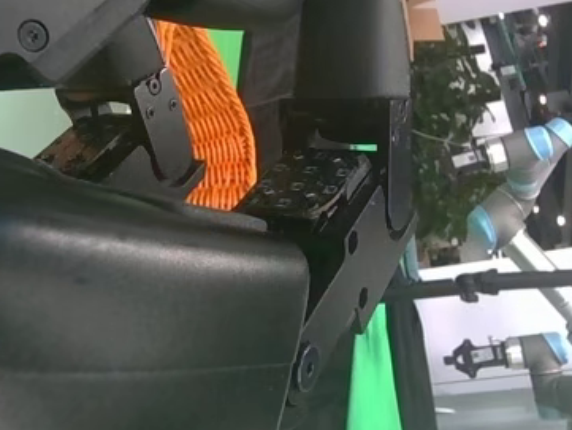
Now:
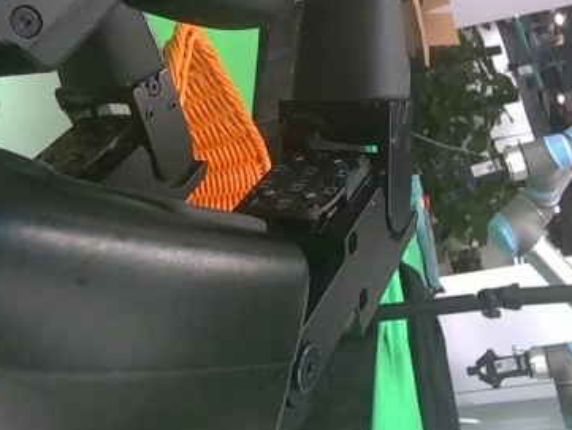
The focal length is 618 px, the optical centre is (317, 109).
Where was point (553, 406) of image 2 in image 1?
[528, 397]
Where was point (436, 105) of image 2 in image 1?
[419, 102]
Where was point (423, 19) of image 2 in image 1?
[409, 15]
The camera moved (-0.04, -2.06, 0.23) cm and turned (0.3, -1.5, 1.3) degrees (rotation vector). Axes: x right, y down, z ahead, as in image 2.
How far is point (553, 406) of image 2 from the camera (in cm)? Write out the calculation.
Match in image 1: (528, 397)
Lens distortion: small
With the camera's turn undone = (528, 397) rotated by (-0.3, 1.5, -1.3) degrees = (553, 399)
Parallax in y = 399 - 406 = -7 px, too small to triangulate
Estimated depth ≈ 152.9 cm
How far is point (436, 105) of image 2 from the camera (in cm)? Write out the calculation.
Match in image 1: (419, 102)
Lens distortion: small
With the camera's turn undone = (419, 102) rotated by (-0.3, 1.5, -1.3) degrees = (436, 103)
Parallax in y = 103 - 105 = -2 px, too small to triangulate
Estimated depth ≈ 459.4 cm
